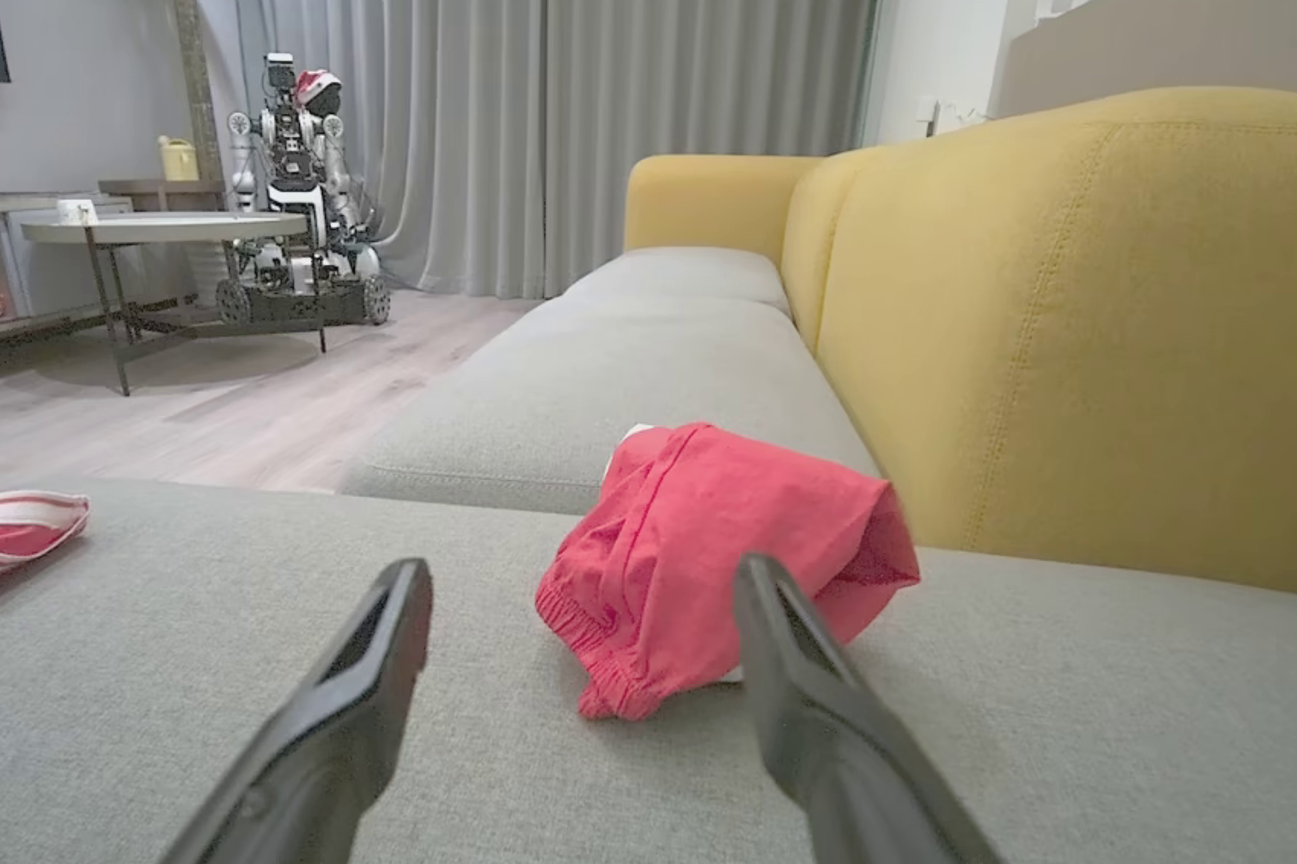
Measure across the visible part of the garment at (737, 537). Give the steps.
Physical size ≈ 15.3 cm
Edge pixels: (539, 611), (886, 482)
Apparent size = √((886 − 539)² + (611 − 482)²) = 370 px
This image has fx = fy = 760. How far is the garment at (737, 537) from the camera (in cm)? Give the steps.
Distance from the camera = focal length × physical size / apparent size = 760 × 15.3 / 370 = 31.4 cm
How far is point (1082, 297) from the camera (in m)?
0.52
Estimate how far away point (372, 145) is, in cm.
373.8
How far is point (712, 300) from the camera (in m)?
1.50
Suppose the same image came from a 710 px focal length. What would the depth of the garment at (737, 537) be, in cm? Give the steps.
Distance from the camera = focal length × physical size / apparent size = 710 × 15.3 / 370 = 29.4 cm
